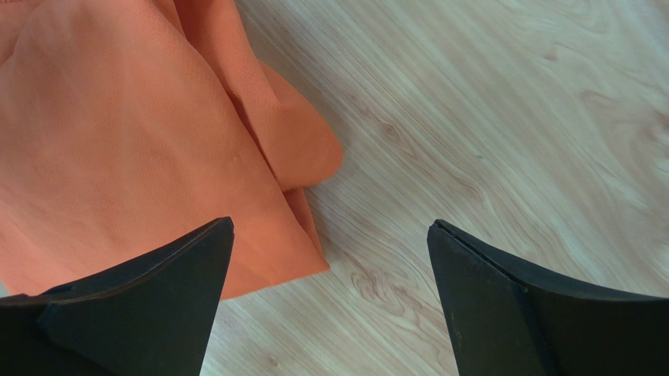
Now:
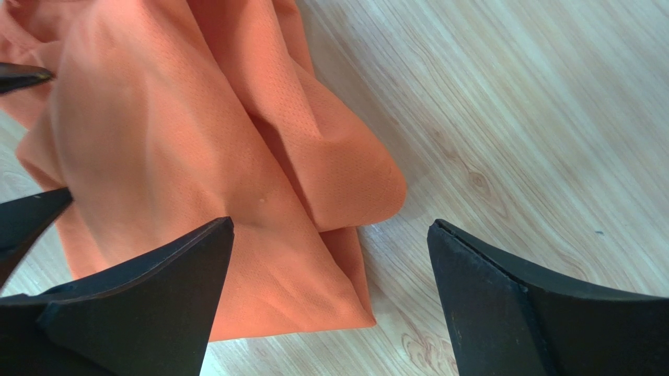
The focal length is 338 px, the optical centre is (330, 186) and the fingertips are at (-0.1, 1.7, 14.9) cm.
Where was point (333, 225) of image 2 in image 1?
[291, 185]
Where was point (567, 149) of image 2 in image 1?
[448, 96]
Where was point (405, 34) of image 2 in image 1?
[316, 20]
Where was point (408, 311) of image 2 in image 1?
[352, 251]
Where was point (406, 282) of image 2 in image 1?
[347, 226]
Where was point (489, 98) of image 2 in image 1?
[386, 64]
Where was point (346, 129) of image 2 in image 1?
[294, 101]
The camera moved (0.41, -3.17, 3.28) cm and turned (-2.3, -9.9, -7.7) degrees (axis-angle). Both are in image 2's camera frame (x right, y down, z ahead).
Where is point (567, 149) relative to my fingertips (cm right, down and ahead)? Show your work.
Match in image 1: (448, 96)
Lens distortion: small
Corrected for the turn = (448, 96) rotated by (2.3, 9.9, 7.7) degrees = (534, 95)
Parallax in y = 95 − 149 = -54 px
Pixels from centre = 95 − 186 = -91 px
Depth = (focal length × move down − pixels from centre × move ahead) ÷ parallax = (338 × (-3.17) − (-91) × 3.28) ÷ (-54) = (-1071.46 − (-298.48)) ÷ (-54) = -772.98 ÷ (-54) = 14.3 cm
Right of the camera ≈ 10.2 cm
Down from the camera ≈ -1.6 cm
Offset = (right, down, depth) − fingertips = (10.2, -1.6, 14.3) − (-0.1, 1.7, 14.9) = (10.3, -3.3, -0.6) cm
Would the fingertips close on that exact spot? no
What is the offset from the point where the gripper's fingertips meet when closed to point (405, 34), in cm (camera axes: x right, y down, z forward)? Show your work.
Match in image 1: (316, 20)
Lens distortion: small
Corrected for the turn = (316, 20) rotated by (2.3, 9.9, 7.7) degrees = (399, 4)
Parallax in y = 4 − 34 = -30 px
Pixels from centre = 4 − 186 = -182 px
Depth = (focal length × move down − pixels from centre × move ahead) ÷ parallax = (338 × (-3.17) − (-182) × 3.28) ÷ (-30) = (-1071.46 − (-596.96)) ÷ (-30) = -474.5 ÷ (-30) = 15.8 cm
Right of the camera = (x − centre x) × depth ÷ focal length = (405 − 330) × 15.8 ÷ 338 = 3.5 cm
Down from the camera = (y − centre y) × depth ÷ focal length = (34 − 186) × 15.8 ÷ 338 = -7.1 cm
Offset = (right, down, depth) − fingertips = (3.5, -7.1, 15.8) − (-0.1, 1.7, 14.9) = (3.6, -8.8, 0.9) cm
Would the fingertips close on that exact spot? no
